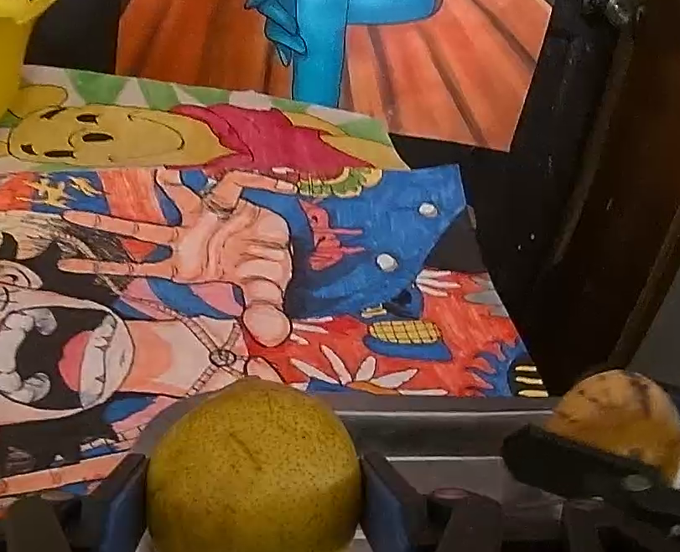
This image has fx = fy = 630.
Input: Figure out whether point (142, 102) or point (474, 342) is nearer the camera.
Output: Point (474, 342).
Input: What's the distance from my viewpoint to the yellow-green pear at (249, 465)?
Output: 11.8cm.
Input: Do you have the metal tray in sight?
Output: Yes.
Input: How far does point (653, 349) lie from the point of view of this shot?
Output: 77.1cm.
